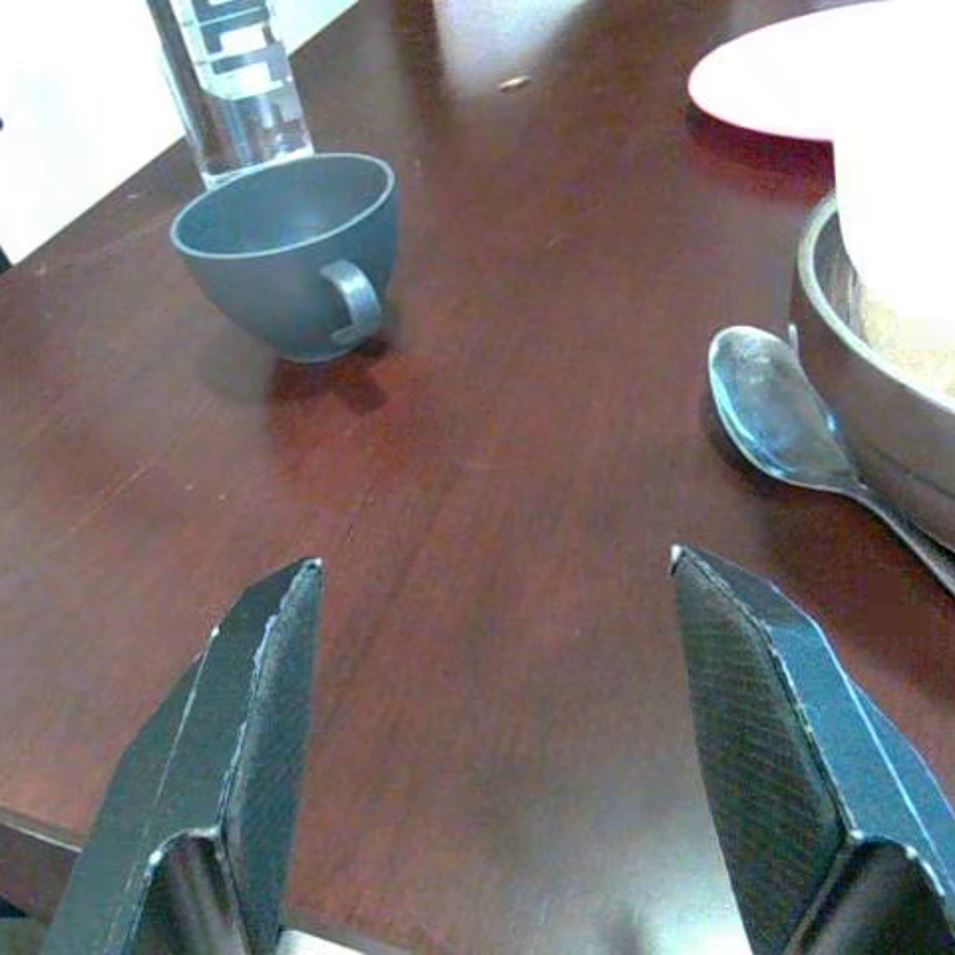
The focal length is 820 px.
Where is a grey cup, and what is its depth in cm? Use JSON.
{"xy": [283, 227], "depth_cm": 38.2}
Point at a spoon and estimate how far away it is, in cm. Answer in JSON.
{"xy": [772, 412], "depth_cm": 25.9}
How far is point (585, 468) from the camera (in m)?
0.273
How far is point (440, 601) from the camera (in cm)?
24.5
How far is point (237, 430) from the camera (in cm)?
33.2
